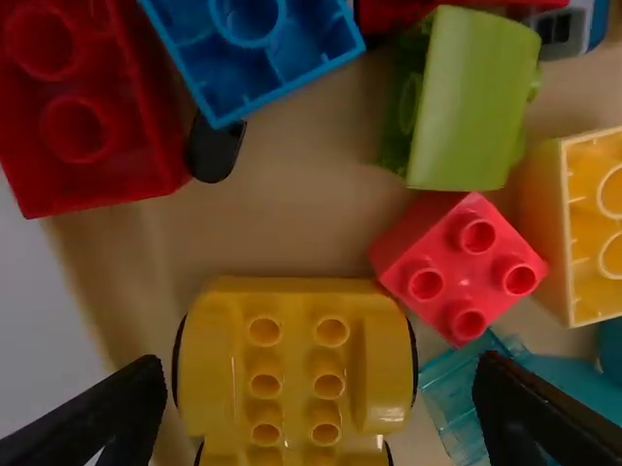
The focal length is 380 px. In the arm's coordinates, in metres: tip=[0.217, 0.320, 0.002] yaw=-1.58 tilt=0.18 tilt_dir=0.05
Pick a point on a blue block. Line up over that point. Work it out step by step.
Blue block: pixel (263, 58)
Where the gripper would land: (321, 374)
Error right in the image ≈ -0.011 m
Error up in the image ≈ 0.072 m
Image right, in the arm's axes = (cos(yaw), sin(yaw)) = (cos(-1.58), sin(-1.58)) = (-0.009, -1.000)
Image up, in the arm's axes = (-sin(yaw), cos(yaw)) = (1.000, -0.009)
Move = error right × image right + error up × image up = -0.011 × (-0.009, -1.000) + 0.072 × (1.000, -0.009) = (0.072, 0.010) m
Goal = tip + move = (0.217, 0.320) + (0.072, 0.010) = (0.289, 0.330) m
Length of the move = √(0.072² + 0.010²) = 0.073 m
Already lined up (within 0.02 m)? 0.073 ≥ 0.02, so no
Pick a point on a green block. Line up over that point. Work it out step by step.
Green block: pixel (471, 108)
Where the gripper would land: (321, 374)
Error right in the image ≈ 0.031 m
Error up in the image ≈ 0.063 m
Image right, in the arm's axes = (cos(yaw), sin(yaw)) = (cos(-1.58), sin(-1.58)) = (-0.009, -1.000)
Image up, in the arm's axes = (-sin(yaw), cos(yaw)) = (1.000, -0.009)
Move = error right × image right + error up × image up = 0.031 × (-0.009, -1.000) + 0.063 × (1.000, -0.009) = (0.063, -0.032) m
Goal = tip + move = (0.217, 0.320) + (0.063, -0.032) = (0.280, 0.288) m
Length of the move = √(0.063² + (-0.032)²) = 0.071 m
Already lined up (within 0.02 m)? 0.071 ≥ 0.02, so no
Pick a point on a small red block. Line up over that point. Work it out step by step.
Small red block: pixel (457, 267)
Where the gripper would land: (321, 374)
Error right in the image ≈ 0.034 m
Error up in the image ≈ 0.025 m
Image right, in the arm's axes = (cos(yaw), sin(yaw)) = (cos(-1.58), sin(-1.58)) = (-0.009, -1.000)
Image up, in the arm's axes = (-sin(yaw), cos(yaw)) = (1.000, -0.009)
Move = error right × image right + error up × image up = 0.034 × (-0.009, -1.000) + 0.025 × (1.000, -0.009) = (0.025, -0.034) m
Goal = tip + move = (0.217, 0.320) + (0.025, -0.034) = (0.242, 0.286) m
Length of the move = √(0.025² + (-0.034)²) = 0.042 m
Already lined up (within 0.02 m)? 0.042 ≥ 0.02, so no
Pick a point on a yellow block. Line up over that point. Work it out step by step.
Yellow block: pixel (590, 234)
Where the gripper would land: (321, 374)
Error right in the image ≈ 0.068 m
Error up in the image ≈ 0.033 m
Image right, in the arm's axes = (cos(yaw), sin(yaw)) = (cos(-1.58), sin(-1.58)) = (-0.009, -1.000)
Image up, in the arm's axes = (-sin(yaw), cos(yaw)) = (1.000, -0.009)
Move = error right × image right + error up × image up = 0.068 × (-0.009, -1.000) + 0.033 × (1.000, -0.009) = (0.032, -0.068) m
Goal = tip + move = (0.217, 0.320) + (0.032, -0.068) = (0.249, 0.252) m
Length of the move = √(0.032² + (-0.068)²) = 0.075 m
Already lined up (within 0.02 m)? 0.075 ≥ 0.02, so no
